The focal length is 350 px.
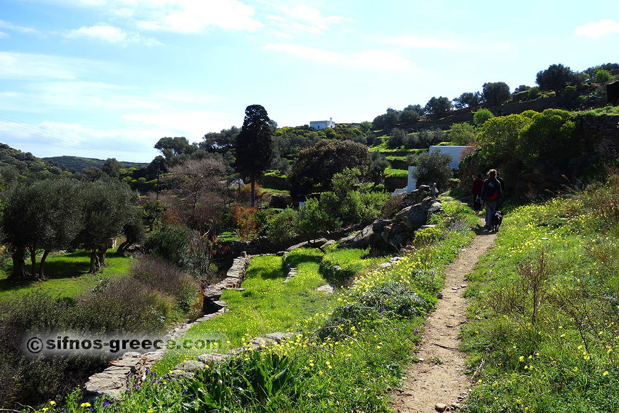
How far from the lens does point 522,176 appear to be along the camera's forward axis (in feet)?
54.6

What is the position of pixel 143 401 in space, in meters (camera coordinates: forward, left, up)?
(3.91, 1.88, -2.21)

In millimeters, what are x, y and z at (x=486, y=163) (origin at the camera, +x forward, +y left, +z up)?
(20109, -10282, 2477)

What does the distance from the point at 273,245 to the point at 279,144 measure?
42164mm

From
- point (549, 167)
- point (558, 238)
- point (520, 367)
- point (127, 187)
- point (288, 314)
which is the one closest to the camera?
point (520, 367)

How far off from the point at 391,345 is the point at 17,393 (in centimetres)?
816

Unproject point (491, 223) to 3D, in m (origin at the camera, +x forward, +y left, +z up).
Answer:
(12.30, -6.49, -0.60)

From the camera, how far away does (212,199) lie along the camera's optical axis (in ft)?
114

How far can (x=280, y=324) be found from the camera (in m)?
9.59

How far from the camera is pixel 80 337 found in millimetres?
9258

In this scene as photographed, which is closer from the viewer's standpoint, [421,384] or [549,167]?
[421,384]

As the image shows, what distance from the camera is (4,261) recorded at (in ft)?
55.7

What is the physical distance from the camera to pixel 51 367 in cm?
802

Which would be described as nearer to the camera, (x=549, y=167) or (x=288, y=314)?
(x=288, y=314)

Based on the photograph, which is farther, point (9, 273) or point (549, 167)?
point (9, 273)

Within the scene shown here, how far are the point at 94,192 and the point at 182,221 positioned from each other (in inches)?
414

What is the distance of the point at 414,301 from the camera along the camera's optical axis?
6332 millimetres

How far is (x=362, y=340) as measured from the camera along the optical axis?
5.34 meters

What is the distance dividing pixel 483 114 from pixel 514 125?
121 feet

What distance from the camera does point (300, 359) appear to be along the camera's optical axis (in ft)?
15.2

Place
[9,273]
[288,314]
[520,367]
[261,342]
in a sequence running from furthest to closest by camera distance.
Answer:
[9,273]
[288,314]
[261,342]
[520,367]

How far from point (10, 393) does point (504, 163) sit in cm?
2137

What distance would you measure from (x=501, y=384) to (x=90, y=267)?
25.4 m
